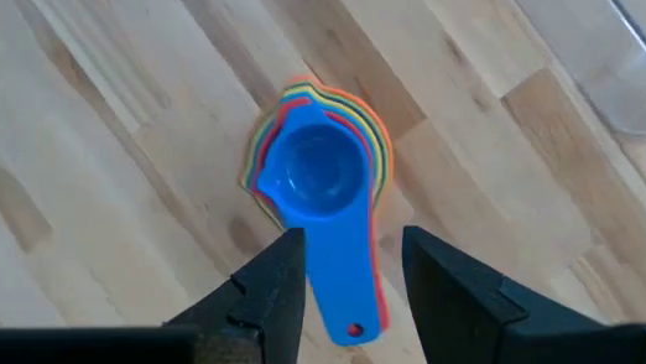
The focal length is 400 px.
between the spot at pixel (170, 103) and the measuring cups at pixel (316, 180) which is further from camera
The spot at pixel (170, 103).

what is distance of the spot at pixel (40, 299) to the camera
30.7 cm.

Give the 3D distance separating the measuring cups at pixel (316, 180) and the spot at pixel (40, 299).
25.2 cm.

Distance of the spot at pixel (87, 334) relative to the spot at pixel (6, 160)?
34.7 cm.

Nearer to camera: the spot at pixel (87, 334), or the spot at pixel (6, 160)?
The spot at pixel (87, 334).

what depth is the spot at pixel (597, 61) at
26.0 cm.

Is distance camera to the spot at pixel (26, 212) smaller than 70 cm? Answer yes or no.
Yes.

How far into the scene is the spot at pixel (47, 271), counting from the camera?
30.5 cm.

